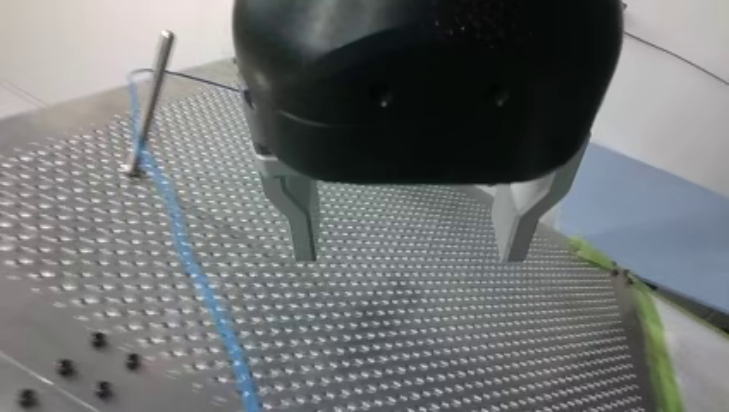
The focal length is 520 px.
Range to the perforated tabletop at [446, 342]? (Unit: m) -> 0.553
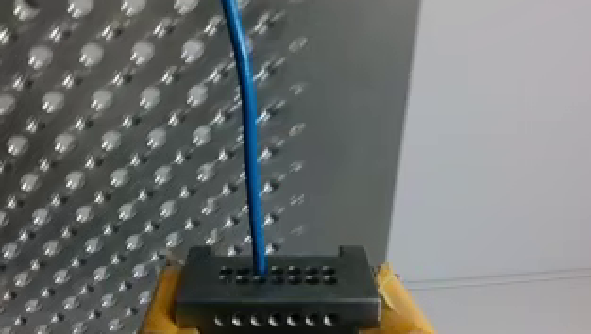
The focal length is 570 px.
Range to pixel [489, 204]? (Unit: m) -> 1.158
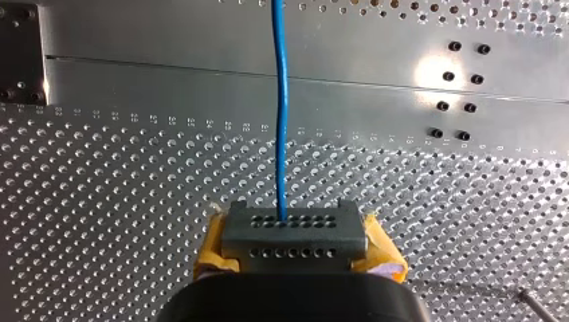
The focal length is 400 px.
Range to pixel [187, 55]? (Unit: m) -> 0.415
